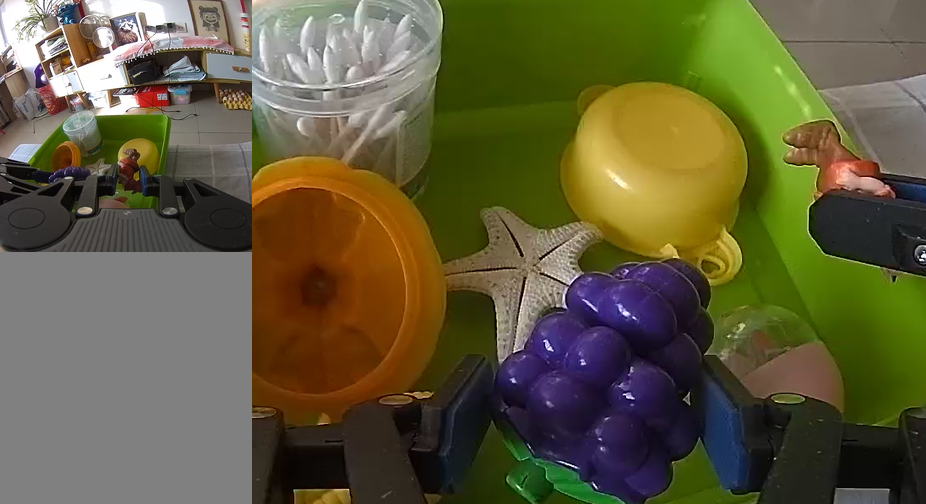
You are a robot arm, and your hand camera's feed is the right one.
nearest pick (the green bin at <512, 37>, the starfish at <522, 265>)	starfish
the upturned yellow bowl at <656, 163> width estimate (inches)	2.8
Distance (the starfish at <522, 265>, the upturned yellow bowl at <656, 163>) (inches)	2.5
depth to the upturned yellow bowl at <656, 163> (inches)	9.2
